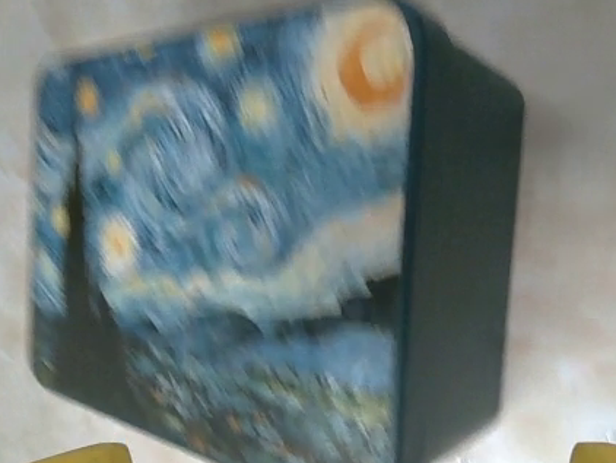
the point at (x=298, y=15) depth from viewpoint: 14.9 centimeters
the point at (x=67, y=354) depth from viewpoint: 22.0 centimeters
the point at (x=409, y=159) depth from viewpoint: 12.9 centimeters
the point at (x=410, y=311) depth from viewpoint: 13.1 centimeters
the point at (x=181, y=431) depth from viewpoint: 17.7 centimeters
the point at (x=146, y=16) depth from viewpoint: 31.7 centimeters
